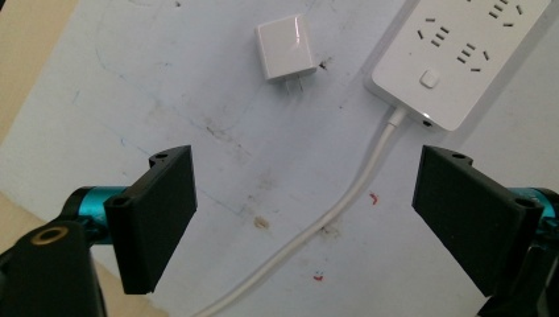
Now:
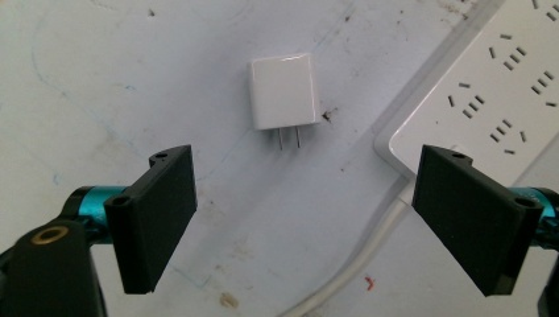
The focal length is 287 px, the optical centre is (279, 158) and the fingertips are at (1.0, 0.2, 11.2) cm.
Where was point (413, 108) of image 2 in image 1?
[389, 46]
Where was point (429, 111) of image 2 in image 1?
[402, 45]
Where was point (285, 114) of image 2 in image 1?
[288, 64]
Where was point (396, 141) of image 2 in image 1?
[378, 74]
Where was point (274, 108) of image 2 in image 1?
[279, 61]
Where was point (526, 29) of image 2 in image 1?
out of view
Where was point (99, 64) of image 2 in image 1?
[144, 49]
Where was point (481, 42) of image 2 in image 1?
out of view
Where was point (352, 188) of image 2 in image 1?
[351, 121]
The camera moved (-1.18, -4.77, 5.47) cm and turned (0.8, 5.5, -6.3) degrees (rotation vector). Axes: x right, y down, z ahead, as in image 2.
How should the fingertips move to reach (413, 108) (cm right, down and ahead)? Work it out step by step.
Match in image 1: (389, 46)
Lens distortion: small
Corrected for the turn = (389, 46) rotated by (-0.8, -5.5, 6.3) degrees = (369, 65)
Shift in x = 369 - 413 = -44 px
Pixels from centre = 369 - 279 = 90 px
Depth = (focal length * move right - pixels from centre * move ahead) / shift = (287 * (-1.18) - 90 * 5.47) / (-44) = (-338.66 - 492.3) / (-44) = -830.96 / (-44) = 18.9 cm
Right of the camera = (x - centre x) * depth / focal length = (413 - 279) * 18.9 / 287 = 8.8 cm
Down from the camera = (y - centre y) * depth / focal length = (108 - 158) * 18.9 / 287 = -3.3 cm
From the fingertips = (right, down, depth) - fingertips = (8.8, -3.3, 18.9) - (1.0, 0.2, 11.2) = (7.8, -3.5, 7.7) cm
Would the fingertips close on that exact spot? no
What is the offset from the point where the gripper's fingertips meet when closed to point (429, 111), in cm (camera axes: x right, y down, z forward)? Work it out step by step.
Match in image 1: (402, 45)
Lens distortion: small
Corrected for the turn = (402, 45) rotated by (-0.8, -5.5, 6.3) degrees = (381, 66)
Shift in x = 381 - 429 = -48 px
Pixels from centre = 381 - 279 = 102 px
Depth = (focal length * move right - pixels from centre * move ahead) / shift = (287 * (-1.18) - 102 * 5.47) / (-48) = (-338.66 - 557.94) / (-48) = -896.6 / (-48) = 18.7 cm
Right of the camera = (x - centre x) * depth / focal length = (429 - 279) * 18.7 / 287 = 9.8 cm
Down from the camera = (y - centre y) * depth / focal length = (111 - 158) * 18.7 / 287 = -3.1 cm
From the fingertips = (right, down, depth) - fingertips = (9.8, -3.1, 18.7) - (1.0, 0.2, 11.2) = (8.8, -3.3, 7.5) cm
Would the fingertips close on that exact spot? no
